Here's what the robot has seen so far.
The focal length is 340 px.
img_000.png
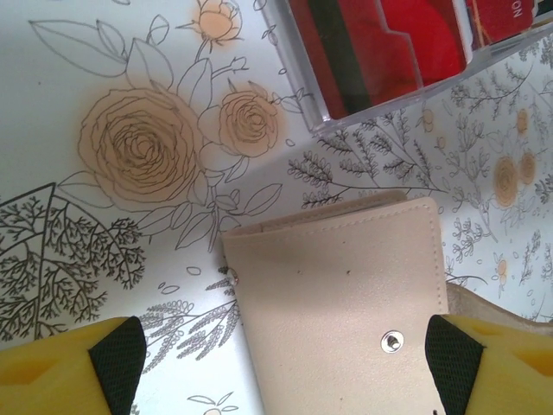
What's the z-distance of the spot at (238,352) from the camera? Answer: 5.2 inches
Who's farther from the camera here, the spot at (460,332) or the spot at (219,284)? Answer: the spot at (219,284)
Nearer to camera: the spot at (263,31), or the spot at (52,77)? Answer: the spot at (52,77)
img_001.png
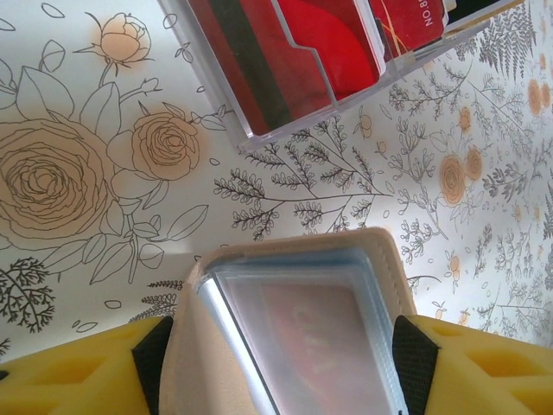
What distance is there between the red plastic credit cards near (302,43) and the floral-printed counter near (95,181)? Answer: 3.4 inches
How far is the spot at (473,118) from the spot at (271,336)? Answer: 10.3 inches
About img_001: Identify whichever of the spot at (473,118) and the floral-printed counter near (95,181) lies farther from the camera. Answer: the spot at (473,118)
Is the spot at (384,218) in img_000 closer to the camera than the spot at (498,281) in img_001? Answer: yep
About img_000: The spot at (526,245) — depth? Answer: 11.0 inches
